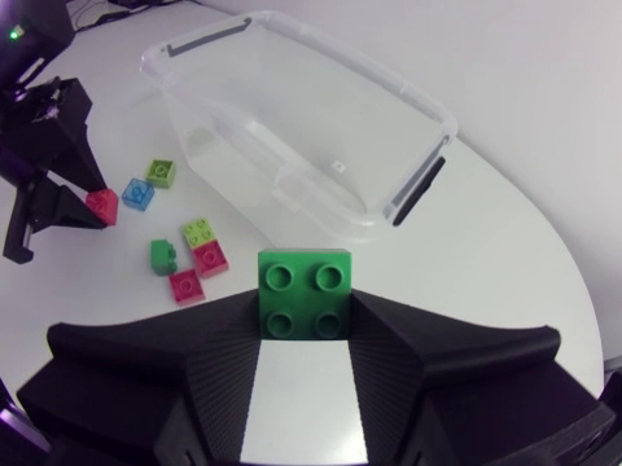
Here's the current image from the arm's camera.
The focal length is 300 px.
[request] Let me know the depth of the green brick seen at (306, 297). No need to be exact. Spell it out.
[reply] Ten centimetres
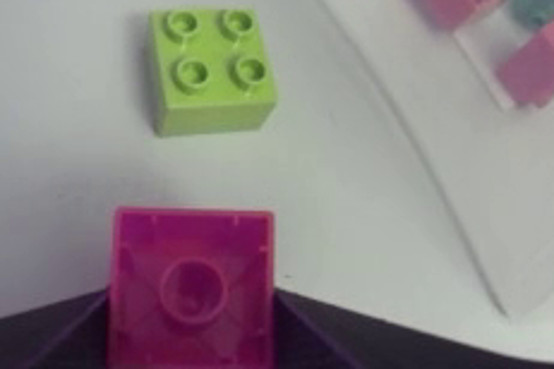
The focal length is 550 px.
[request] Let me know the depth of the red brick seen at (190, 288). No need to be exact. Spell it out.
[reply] Ten centimetres
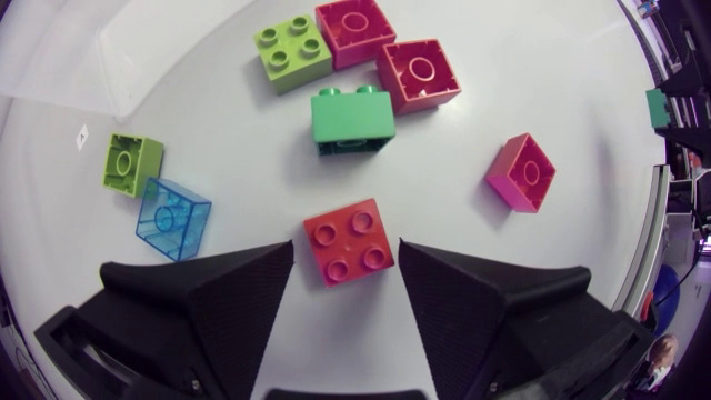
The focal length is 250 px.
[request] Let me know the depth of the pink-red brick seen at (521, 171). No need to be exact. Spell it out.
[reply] Eleven centimetres
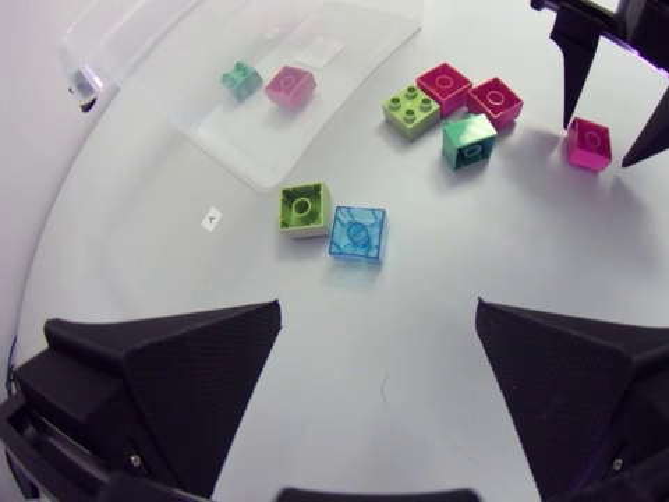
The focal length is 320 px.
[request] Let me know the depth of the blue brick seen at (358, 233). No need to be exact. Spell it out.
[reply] Twenty centimetres
